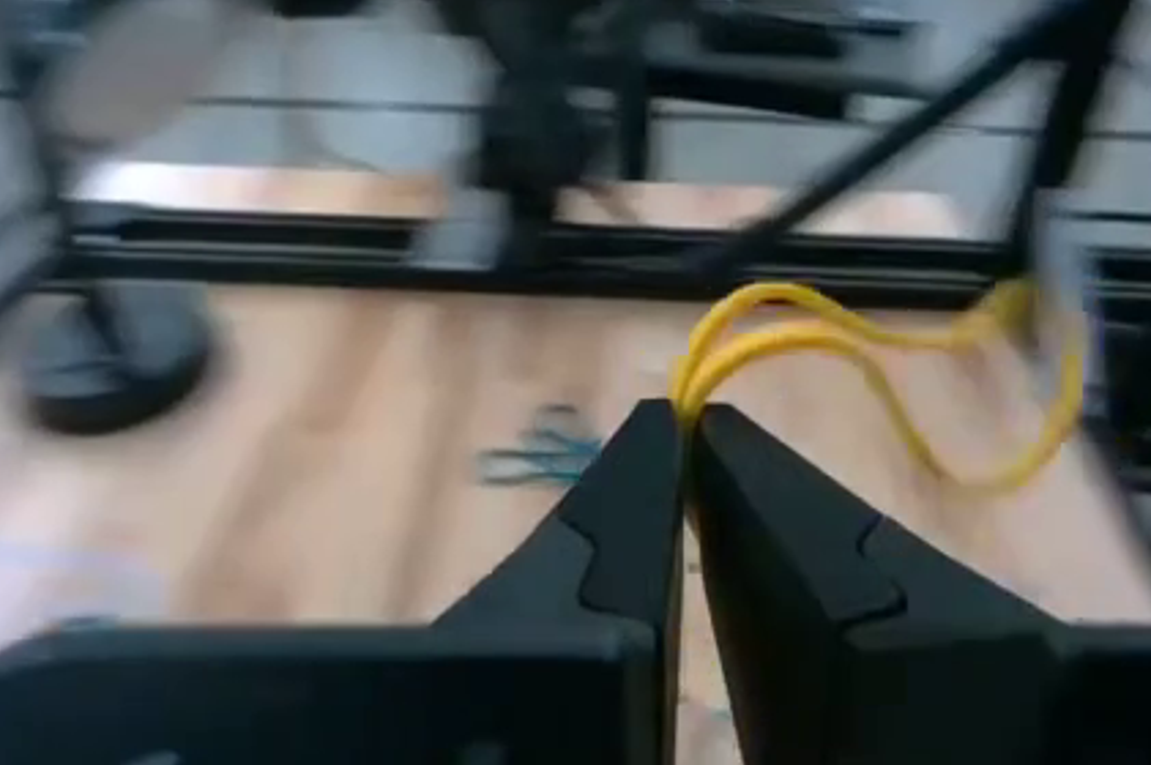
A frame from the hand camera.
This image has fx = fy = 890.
> I want to know how far the black round-based stand is from the camera.
55.7 centimeters
> Give me the width of the black round-based stand, please.
11.2 centimeters
